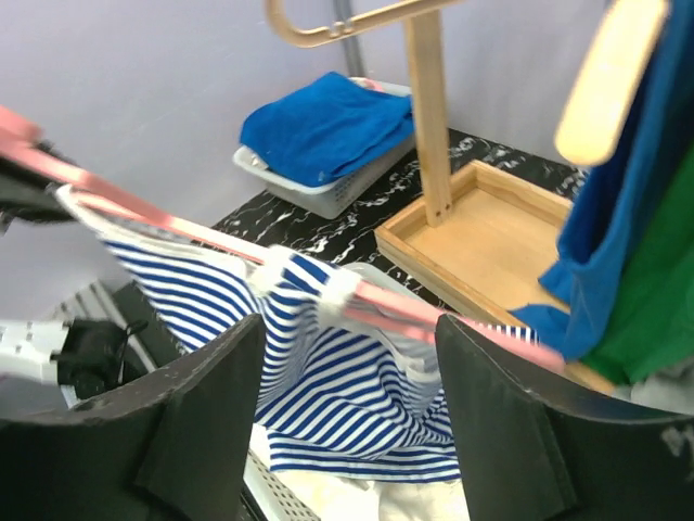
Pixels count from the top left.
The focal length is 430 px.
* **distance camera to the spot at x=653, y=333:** 0.347 m
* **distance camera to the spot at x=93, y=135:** 0.709 m
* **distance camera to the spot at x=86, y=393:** 0.533 m
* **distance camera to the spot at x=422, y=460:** 0.422 m
